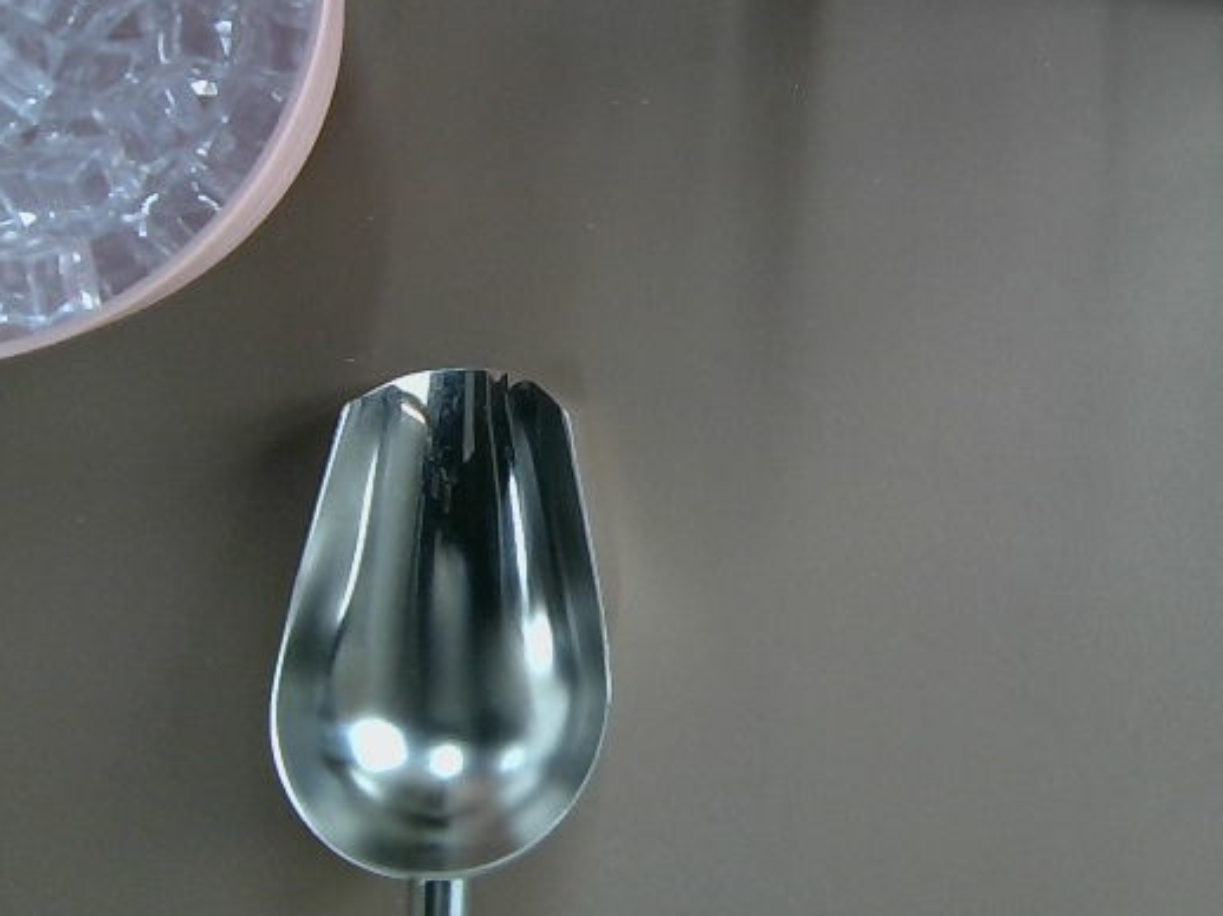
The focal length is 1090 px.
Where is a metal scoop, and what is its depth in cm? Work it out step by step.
Location: (442, 662)
Edges: (291, 609), (607, 677)
Apparent size = √((607 − 291)² + (677 − 609)²) = 323 px
Actual size ≈ 9.5 cm
Depth = focal length × actual size ÷ apparent size = 1090 × 9.5 ÷ 323 = 32.1 cm
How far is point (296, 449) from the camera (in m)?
0.351
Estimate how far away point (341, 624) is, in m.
0.322
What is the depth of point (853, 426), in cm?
36.1
